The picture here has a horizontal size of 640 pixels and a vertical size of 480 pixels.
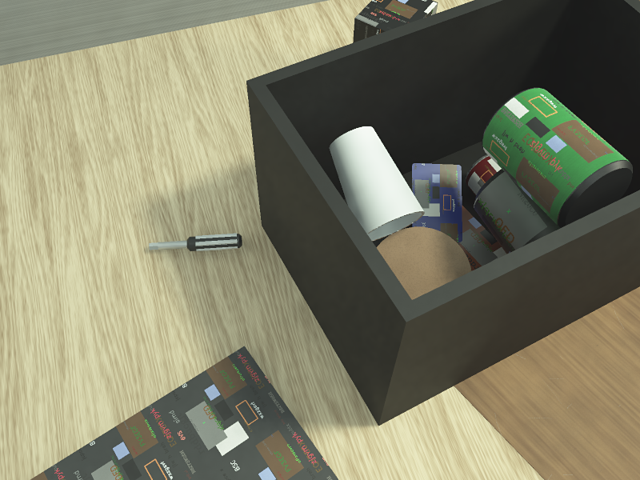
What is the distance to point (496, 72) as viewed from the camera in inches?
28.83

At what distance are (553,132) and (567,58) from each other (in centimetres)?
24.5

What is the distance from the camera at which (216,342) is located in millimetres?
684

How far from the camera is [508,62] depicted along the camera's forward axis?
729mm

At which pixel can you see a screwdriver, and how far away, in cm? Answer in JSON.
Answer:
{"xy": [202, 242], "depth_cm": 73.1}

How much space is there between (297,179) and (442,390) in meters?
0.256

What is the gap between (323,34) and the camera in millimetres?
944

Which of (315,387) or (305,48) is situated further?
(305,48)

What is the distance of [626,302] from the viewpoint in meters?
0.715

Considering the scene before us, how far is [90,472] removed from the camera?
60.3cm

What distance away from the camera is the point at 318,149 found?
683 mm

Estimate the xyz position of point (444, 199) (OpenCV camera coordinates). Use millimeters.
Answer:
(134, -44, 726)

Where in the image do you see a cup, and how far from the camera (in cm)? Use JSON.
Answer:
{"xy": [374, 184], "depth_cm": 61.0}

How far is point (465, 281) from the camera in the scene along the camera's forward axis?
472mm

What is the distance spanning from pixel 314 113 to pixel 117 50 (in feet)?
1.374

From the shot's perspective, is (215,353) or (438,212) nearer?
(215,353)

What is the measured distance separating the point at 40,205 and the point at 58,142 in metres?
0.097

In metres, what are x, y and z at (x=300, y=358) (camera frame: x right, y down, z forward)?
(-0.020, 0.119, 0.676)

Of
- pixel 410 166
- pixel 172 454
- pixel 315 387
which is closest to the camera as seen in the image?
pixel 172 454
